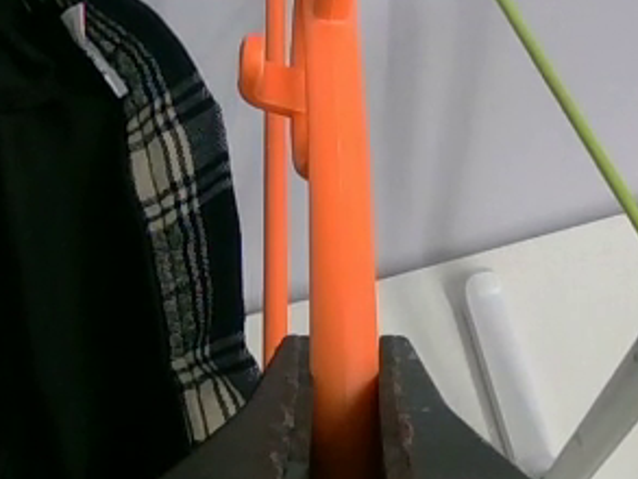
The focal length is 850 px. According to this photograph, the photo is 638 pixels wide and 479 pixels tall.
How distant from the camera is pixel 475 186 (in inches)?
24.75

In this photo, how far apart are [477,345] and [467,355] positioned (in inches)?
0.47

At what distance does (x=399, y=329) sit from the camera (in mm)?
660

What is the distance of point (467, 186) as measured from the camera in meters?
0.624

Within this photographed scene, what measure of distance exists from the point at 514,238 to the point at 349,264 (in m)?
0.610

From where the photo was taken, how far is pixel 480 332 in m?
0.649

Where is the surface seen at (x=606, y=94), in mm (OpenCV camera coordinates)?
(204, -103, 588)

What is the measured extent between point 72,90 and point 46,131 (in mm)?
15

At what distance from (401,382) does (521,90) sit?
46.7 centimetres

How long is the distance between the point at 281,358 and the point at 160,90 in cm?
14.6

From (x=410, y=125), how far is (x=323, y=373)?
17.37 inches

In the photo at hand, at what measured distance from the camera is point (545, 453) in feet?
1.913

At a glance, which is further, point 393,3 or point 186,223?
point 393,3

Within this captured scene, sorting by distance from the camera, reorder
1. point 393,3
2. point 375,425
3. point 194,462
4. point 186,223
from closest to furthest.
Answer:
point 194,462 → point 375,425 → point 186,223 → point 393,3

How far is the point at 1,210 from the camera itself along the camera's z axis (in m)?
0.274

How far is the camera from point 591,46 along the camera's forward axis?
0.539 metres

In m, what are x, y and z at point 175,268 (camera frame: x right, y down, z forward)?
(-0.044, 0.009, 0.264)

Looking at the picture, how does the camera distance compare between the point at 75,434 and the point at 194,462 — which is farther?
the point at 75,434

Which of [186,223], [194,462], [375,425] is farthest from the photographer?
[186,223]

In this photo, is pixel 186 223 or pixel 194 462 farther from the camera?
pixel 186 223

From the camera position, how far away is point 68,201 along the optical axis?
10.80 inches

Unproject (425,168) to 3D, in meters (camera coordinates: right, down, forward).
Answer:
(0.075, -0.051, 0.589)

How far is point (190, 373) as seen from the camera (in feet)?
0.853
